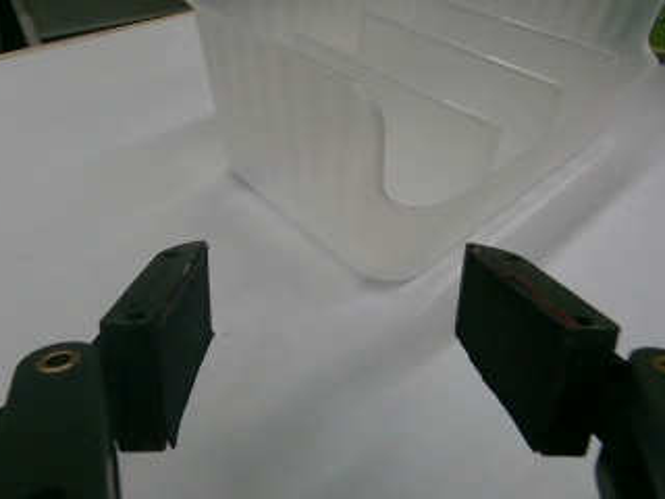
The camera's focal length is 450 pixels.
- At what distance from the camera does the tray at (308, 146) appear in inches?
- Looking through the camera, the tray at (308, 146) is about 7.1 inches away.
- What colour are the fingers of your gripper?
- Black.
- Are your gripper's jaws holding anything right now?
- No, they're empty.
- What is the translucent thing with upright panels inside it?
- It is a plastic container with dividers.
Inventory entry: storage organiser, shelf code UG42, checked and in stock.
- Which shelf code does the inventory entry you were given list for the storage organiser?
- UG42.
